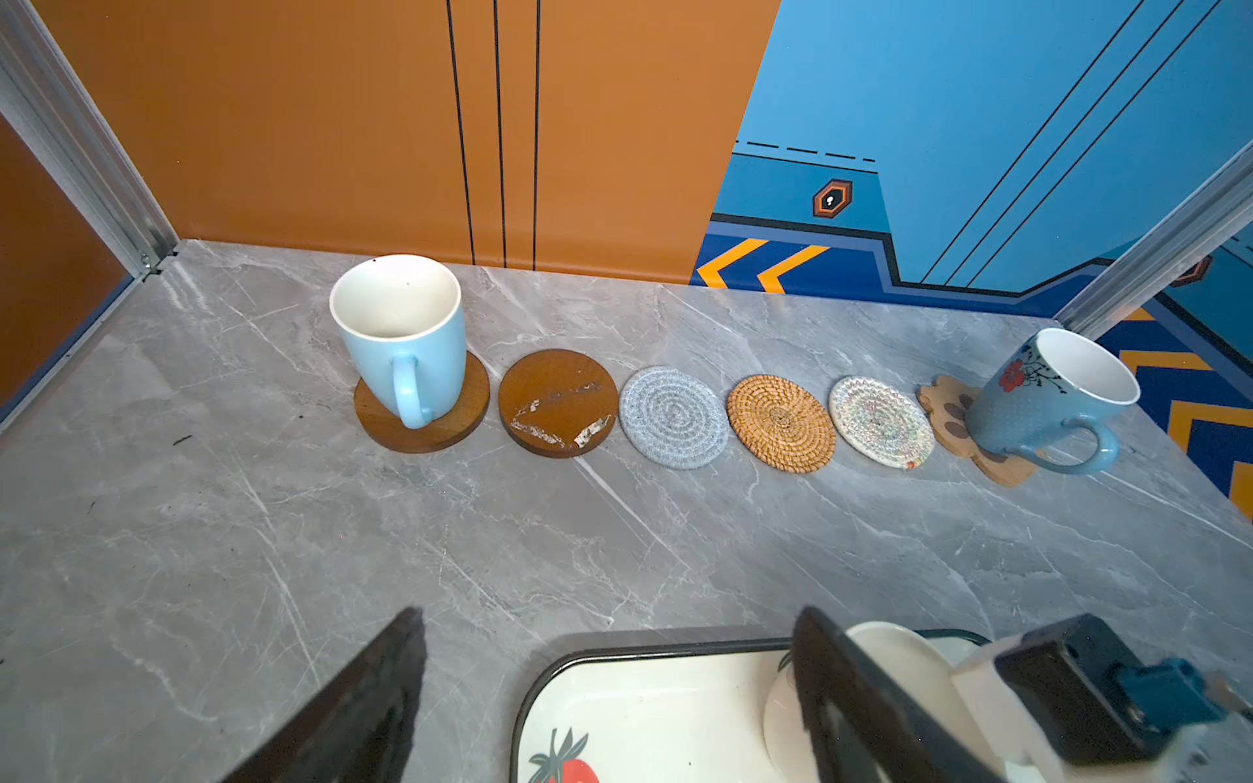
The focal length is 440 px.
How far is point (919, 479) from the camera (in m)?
0.417
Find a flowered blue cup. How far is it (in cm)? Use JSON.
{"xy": [1045, 400], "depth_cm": 37.9}
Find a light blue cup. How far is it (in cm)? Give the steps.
Position in the image: (400, 340)
Endpoints: (354, 362), (463, 313)
Size in pixels = sqrt((463 - 354)**2 + (362 - 313)**2) = 120 px
Physical size ~ 7.6 cm
Depth = focal length * physical size / size in pixels = 440 * 7.6 / 120 = 27.9 cm
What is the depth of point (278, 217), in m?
0.484
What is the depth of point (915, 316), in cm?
58.3
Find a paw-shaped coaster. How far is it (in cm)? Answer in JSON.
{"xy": [950, 416], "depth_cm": 46.6}
